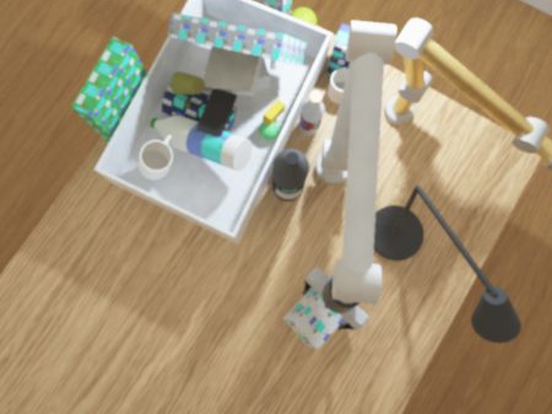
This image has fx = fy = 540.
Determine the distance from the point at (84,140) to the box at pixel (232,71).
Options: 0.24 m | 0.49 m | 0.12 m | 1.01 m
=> 1.01 m
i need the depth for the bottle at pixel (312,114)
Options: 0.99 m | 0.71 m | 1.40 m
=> 1.40 m
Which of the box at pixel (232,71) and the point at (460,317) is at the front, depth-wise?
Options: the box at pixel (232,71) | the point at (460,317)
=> the box at pixel (232,71)
